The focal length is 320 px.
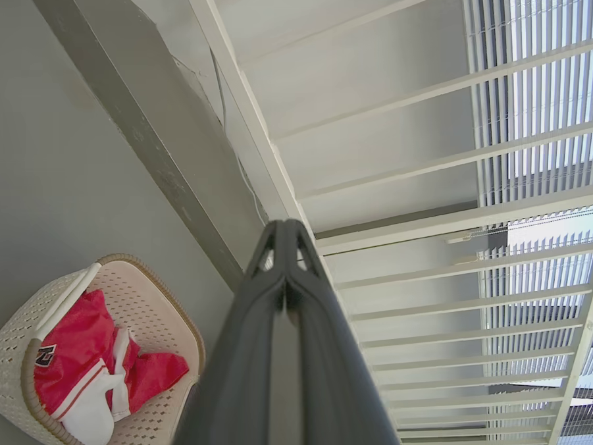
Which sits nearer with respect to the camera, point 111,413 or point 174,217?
point 111,413

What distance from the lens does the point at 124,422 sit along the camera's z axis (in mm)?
495

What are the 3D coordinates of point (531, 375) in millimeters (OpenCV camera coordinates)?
(960, 627, 1361)

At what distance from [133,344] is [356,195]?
2.791ft

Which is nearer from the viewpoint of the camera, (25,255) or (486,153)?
(25,255)

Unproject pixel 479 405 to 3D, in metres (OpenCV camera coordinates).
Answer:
(0.816, 0.817, 1.484)

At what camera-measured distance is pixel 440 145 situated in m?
1.044

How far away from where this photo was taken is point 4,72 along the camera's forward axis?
450 mm

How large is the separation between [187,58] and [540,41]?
0.861m

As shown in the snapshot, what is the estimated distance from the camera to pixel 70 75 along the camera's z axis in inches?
22.33

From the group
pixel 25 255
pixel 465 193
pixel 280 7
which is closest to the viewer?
pixel 25 255

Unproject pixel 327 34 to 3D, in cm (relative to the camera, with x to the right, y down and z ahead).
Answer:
(6.2, -37.3, 62.9)

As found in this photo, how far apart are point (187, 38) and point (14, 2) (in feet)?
1.294

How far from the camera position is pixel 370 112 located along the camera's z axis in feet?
2.463

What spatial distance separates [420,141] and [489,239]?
406 millimetres

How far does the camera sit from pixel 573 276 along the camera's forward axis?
3.650ft

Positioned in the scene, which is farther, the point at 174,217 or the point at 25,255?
the point at 174,217

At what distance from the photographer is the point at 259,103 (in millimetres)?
994

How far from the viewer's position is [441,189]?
114.1cm

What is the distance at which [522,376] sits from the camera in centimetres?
135.8

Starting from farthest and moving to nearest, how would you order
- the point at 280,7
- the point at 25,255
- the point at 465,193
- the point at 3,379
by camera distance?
the point at 465,193
the point at 280,7
the point at 25,255
the point at 3,379

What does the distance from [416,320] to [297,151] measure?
0.821 meters

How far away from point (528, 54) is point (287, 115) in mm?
629
